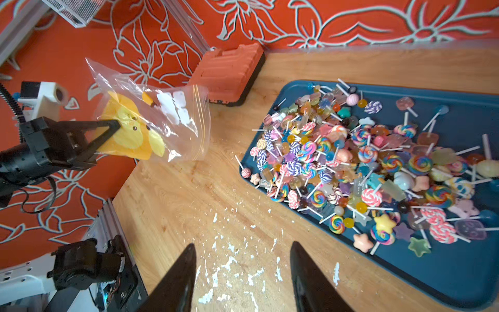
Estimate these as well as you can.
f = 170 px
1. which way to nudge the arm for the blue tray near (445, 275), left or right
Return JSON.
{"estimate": "right"}
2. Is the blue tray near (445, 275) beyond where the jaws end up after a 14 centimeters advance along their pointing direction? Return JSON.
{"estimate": false}
